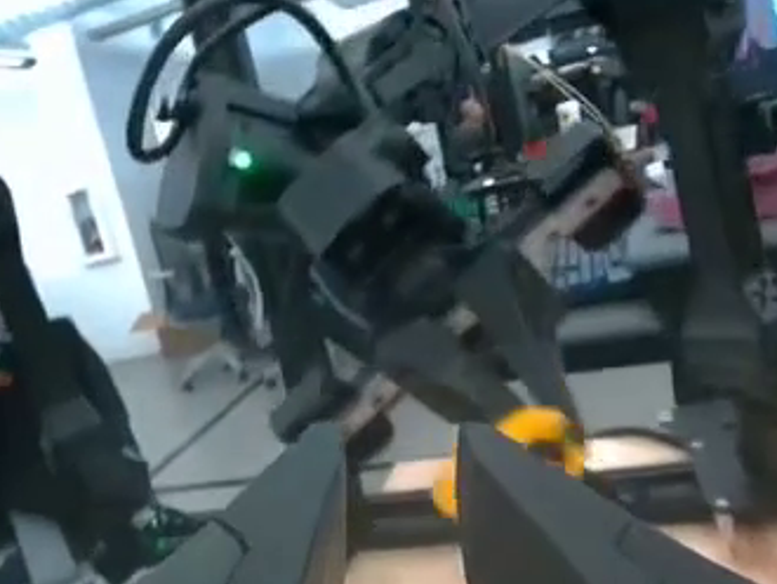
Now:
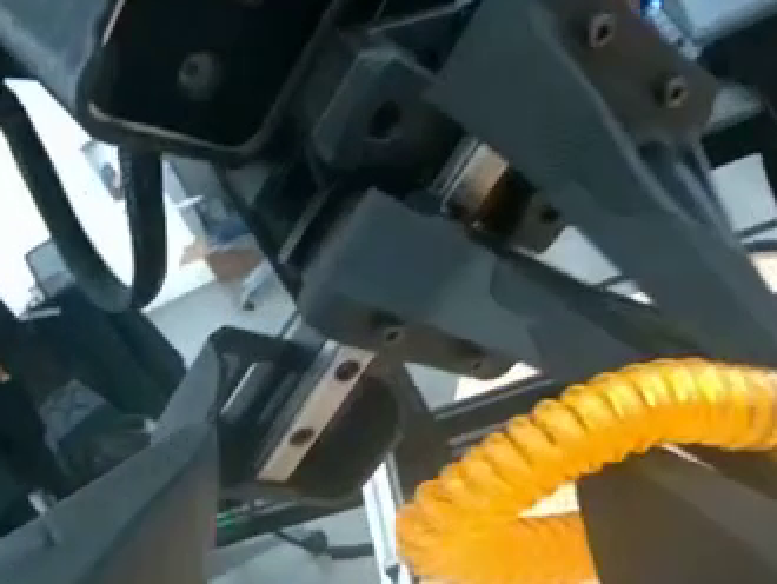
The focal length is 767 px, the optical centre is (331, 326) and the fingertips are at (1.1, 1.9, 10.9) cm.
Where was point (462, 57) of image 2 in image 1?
[474, 270]
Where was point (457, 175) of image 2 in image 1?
[454, 318]
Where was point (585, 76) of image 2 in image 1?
[520, 293]
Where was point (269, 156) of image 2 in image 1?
[371, 287]
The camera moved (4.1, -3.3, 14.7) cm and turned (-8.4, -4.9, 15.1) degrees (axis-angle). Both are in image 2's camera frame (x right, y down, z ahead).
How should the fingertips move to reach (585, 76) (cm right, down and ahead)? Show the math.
Same point in image 1: (520, 293)
Lens distortion: too large to triangulate
Estimated depth ≈ 11.3 cm
Right of the camera = (x - centre x) × depth / focal length = (585 - 331) × 11.3 / 767 = 3.7 cm
Down from the camera = (y - centre y) × depth / focal length = (76 - 326) × 11.3 / 767 = -3.7 cm
Offset = (right, down, depth) - fingertips = (3.7, -3.7, 11.3) - (1.1, 1.9, 10.9) = (2.6, -5.6, 0.4) cm
Between the fingers? no
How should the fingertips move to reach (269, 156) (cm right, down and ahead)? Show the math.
Same point in image 1: (371, 287)
Lens distortion: small
With the camera's turn undone = (371, 287) rotated by (8.4, 4.9, -15.1) degrees = (411, 155)
Disparity in x = 411 - 269 = 142 px
Pixels from centre = 411 - 331 = 80 px
Depth = (focal length × move right - pixels from centre × move ahead) / disparity = (767 × 4.1 - 80 × 14.7) / 142 = (3144.7 - 1176) / 142 = 1968.7 / 142 = 13.9 cm
Right of the camera = (x - centre x) × depth / focal length = (269 - 331) × 13.9 / 767 = -1.1 cm
Down from the camera = (y - centre y) × depth / focal length = (156 - 326) × 13.9 / 767 = -3.1 cm
Offset = (right, down, depth) - fingertips = (-1.1, -3.1, 13.9) - (1.1, 1.9, 10.9) = (-2.2, -5.0, 3.0) cm
Between the fingers? no
